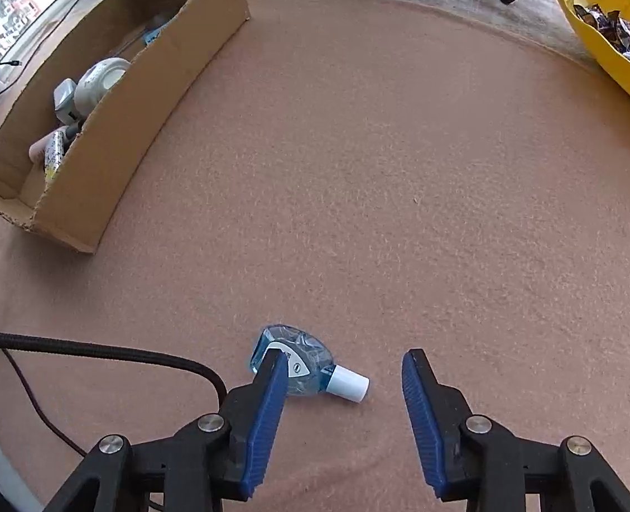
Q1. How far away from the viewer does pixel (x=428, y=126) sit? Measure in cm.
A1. Pixel (x=428, y=126) sits about 19.5 cm away.

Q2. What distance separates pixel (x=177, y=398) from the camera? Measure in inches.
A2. Pixel (x=177, y=398) sits about 6.7 in away.

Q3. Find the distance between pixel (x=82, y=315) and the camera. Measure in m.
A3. I'd estimate 0.195 m.

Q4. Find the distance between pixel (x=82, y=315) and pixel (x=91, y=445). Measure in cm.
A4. Around 8.9 cm, point to point.

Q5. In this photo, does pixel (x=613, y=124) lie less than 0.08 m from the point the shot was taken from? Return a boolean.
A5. False

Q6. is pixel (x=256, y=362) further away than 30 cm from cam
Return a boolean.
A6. False

